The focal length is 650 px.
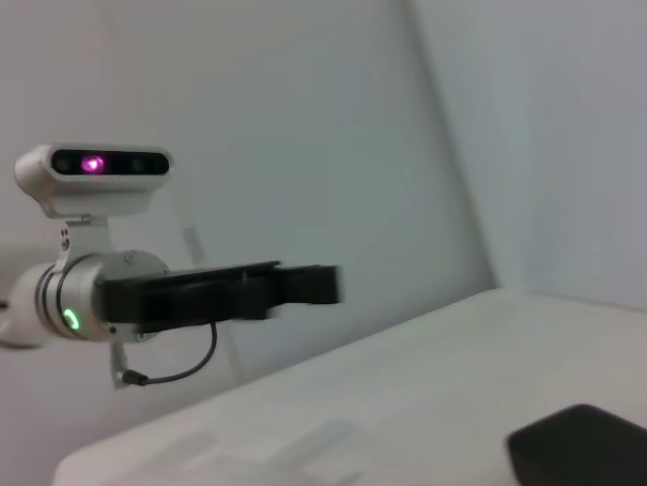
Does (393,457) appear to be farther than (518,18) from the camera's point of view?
No

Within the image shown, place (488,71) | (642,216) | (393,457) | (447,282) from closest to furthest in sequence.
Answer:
1. (393,457)
2. (642,216)
3. (488,71)
4. (447,282)

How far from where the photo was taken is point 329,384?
0.68 m

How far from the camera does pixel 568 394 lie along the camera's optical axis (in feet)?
1.66

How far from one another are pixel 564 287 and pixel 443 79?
29.0cm

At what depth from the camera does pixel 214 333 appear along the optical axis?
2.596 ft

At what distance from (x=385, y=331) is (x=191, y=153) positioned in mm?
328

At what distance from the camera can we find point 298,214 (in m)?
0.82

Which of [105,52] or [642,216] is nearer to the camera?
[642,216]

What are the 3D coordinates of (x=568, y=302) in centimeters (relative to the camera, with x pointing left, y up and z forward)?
(-28.0, -6.8, 73.8)

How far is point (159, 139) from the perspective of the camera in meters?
0.77

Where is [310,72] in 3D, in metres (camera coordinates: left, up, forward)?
(0.016, 0.215, 0.820)

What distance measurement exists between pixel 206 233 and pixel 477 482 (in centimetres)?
47.8

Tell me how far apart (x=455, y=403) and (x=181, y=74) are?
49.2 cm

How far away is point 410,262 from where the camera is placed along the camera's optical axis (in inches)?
34.46

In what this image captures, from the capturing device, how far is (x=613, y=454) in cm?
38.0

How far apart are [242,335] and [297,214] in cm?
16.8

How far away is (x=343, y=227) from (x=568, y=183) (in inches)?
11.45

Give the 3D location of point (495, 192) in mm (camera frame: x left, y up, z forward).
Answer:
(-210, 62, 787)

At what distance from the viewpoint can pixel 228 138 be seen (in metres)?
0.80

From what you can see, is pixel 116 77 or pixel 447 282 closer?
pixel 116 77

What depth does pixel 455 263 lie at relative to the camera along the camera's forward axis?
0.90 metres

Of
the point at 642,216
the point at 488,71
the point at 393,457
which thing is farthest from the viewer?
the point at 488,71
